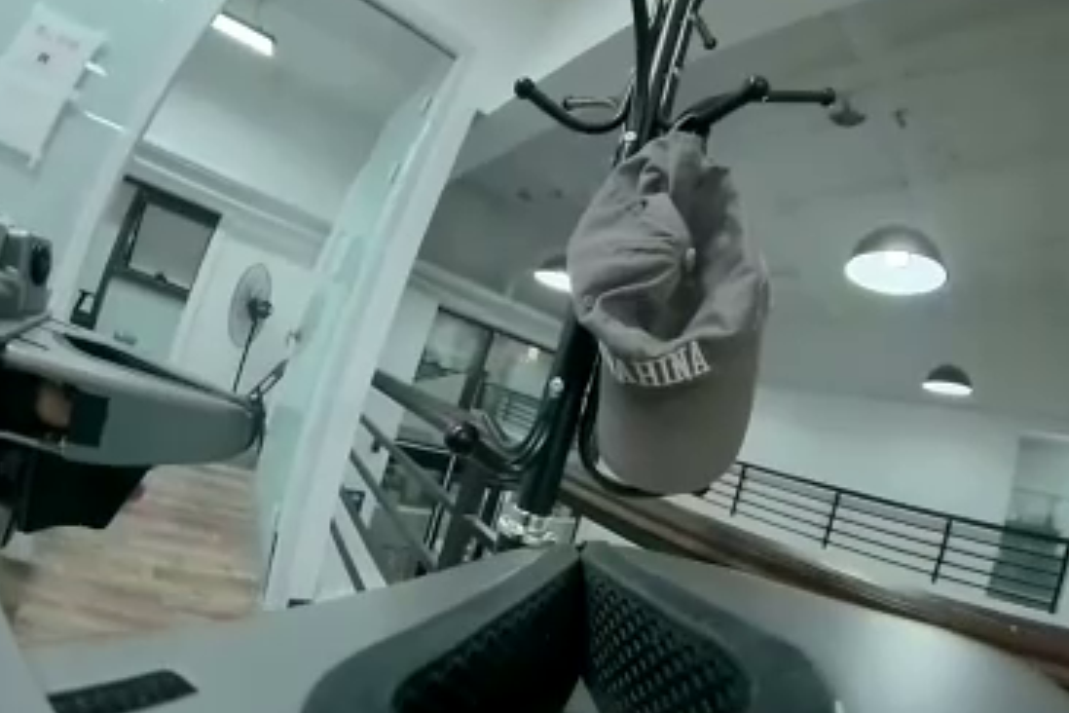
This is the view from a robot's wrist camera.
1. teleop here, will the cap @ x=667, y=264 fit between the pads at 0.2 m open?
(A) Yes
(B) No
(A) Yes
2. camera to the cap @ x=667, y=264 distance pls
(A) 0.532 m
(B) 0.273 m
(B) 0.273 m
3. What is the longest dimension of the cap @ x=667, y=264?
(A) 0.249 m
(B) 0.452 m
(A) 0.249 m
